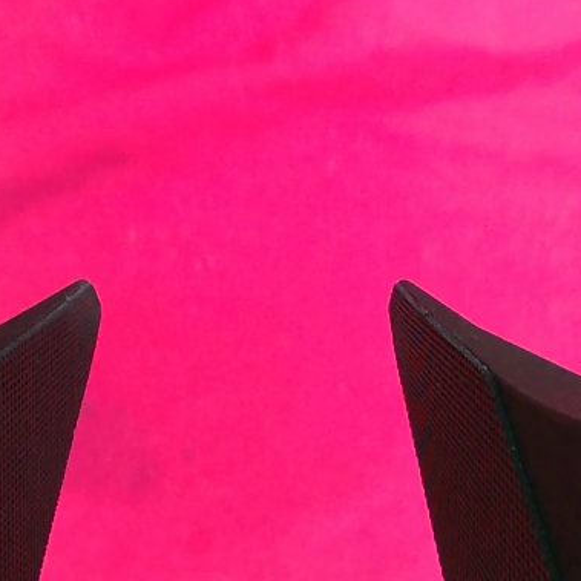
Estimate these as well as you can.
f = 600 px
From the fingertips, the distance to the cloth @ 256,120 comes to 138 mm.
